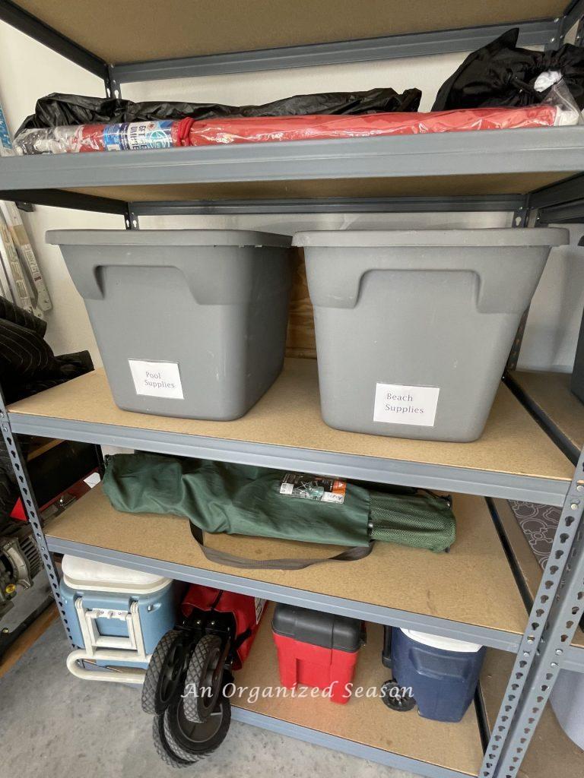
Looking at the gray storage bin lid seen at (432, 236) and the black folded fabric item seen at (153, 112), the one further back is the black folded fabric item.
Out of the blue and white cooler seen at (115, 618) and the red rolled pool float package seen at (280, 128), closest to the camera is the red rolled pool float package.
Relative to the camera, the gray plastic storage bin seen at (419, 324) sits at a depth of 0.91 metres.
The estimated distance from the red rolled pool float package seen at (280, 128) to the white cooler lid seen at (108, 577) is 1.28 metres.
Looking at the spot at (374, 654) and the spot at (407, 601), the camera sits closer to the spot at (407, 601).
